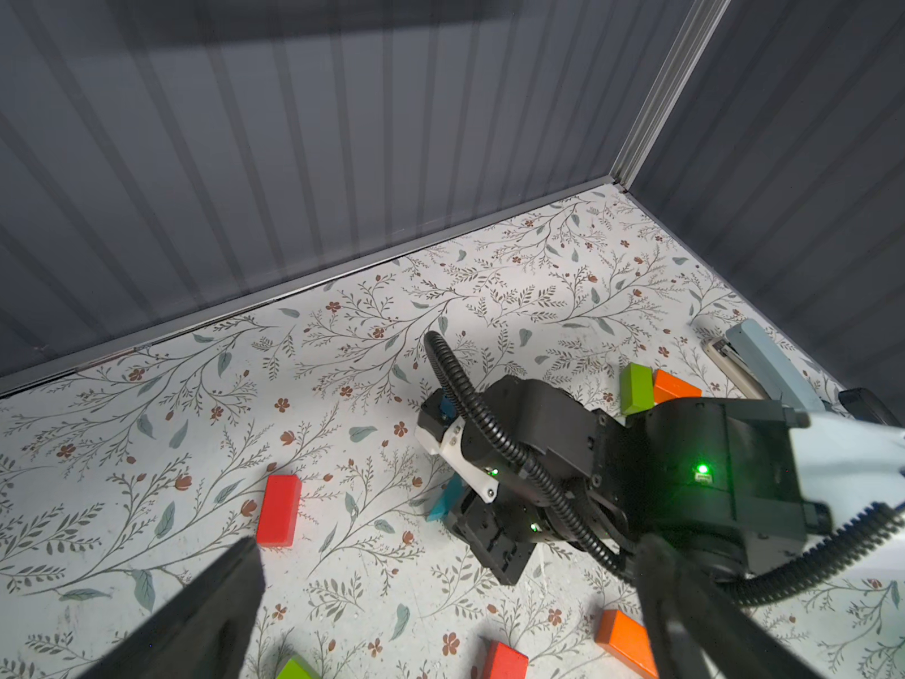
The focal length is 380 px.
**Question:** if the hand moves 9 cm straight ahead, does it still fall short of the small red block at (275, 533)
**Answer:** Yep

**Question:** does the gripper need to shift left to line up with the small red block at (275, 533)
**Answer:** Yep

